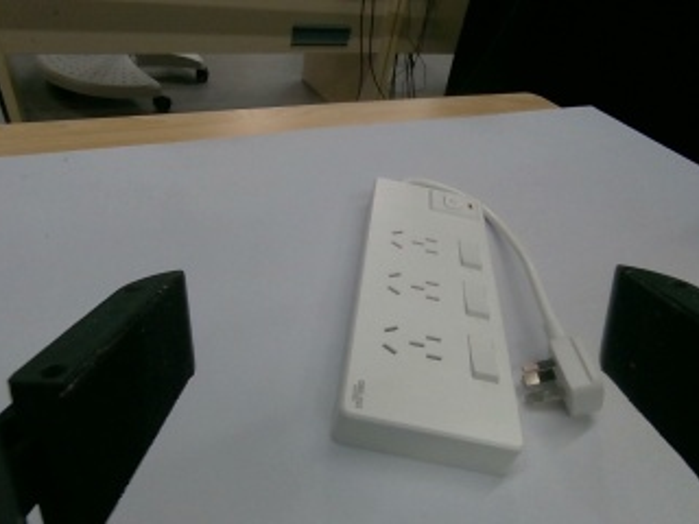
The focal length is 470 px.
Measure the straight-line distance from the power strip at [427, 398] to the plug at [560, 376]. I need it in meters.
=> 0.081 m
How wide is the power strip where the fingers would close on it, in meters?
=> 0.083 m
